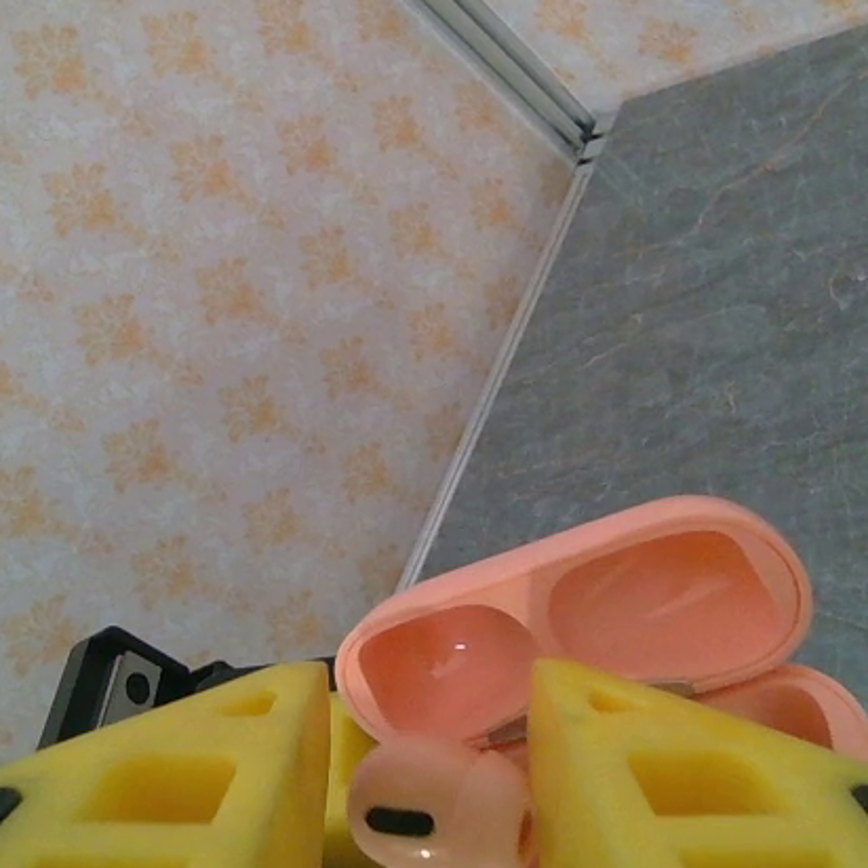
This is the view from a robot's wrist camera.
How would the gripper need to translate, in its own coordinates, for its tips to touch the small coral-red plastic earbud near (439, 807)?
Move the gripper 1 millimeter to the right, 13 millimeters down and 5 millimeters back.
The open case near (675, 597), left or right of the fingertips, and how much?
For the open case near (675, 597): 29 millimeters to the right.
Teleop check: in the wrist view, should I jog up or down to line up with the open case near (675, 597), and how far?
Approximately 8 millimeters up.
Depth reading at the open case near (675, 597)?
Its depth is about 97 millimeters.
